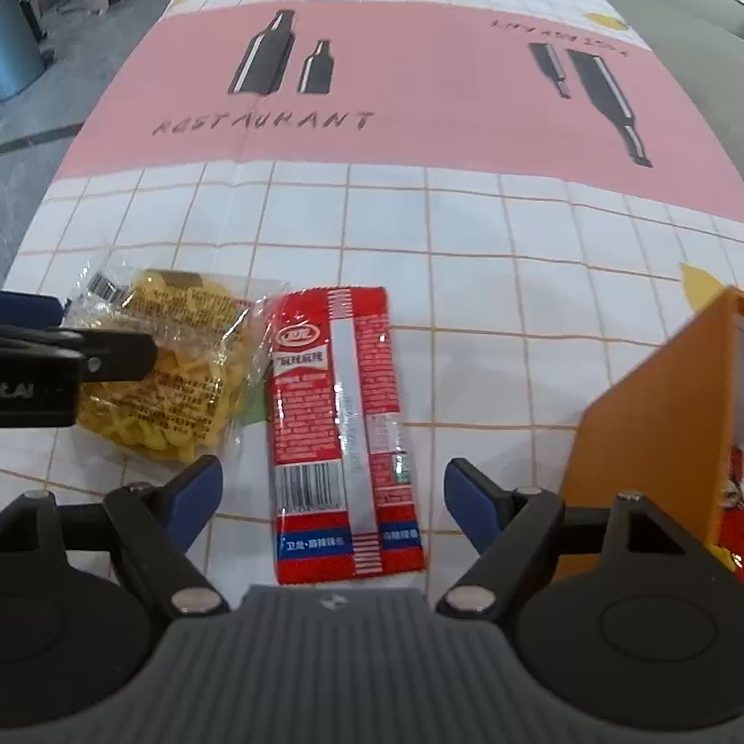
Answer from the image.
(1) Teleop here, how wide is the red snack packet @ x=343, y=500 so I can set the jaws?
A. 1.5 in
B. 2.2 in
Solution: B. 2.2 in
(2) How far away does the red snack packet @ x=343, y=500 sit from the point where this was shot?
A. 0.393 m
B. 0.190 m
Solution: B. 0.190 m
